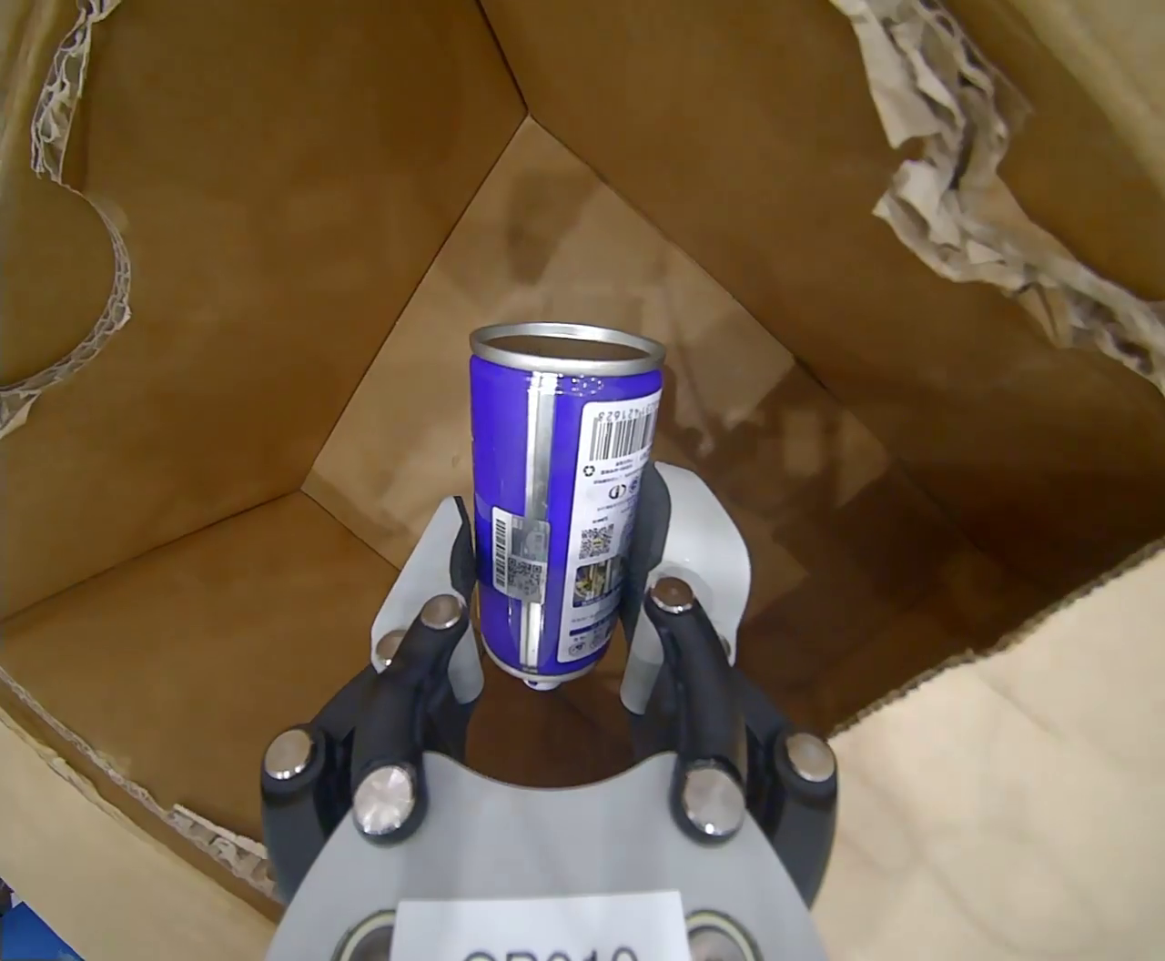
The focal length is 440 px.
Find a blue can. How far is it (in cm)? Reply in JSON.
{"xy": [564, 401], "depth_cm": 8.6}
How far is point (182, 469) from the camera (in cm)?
15.7
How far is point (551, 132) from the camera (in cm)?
18.9
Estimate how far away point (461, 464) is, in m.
0.241
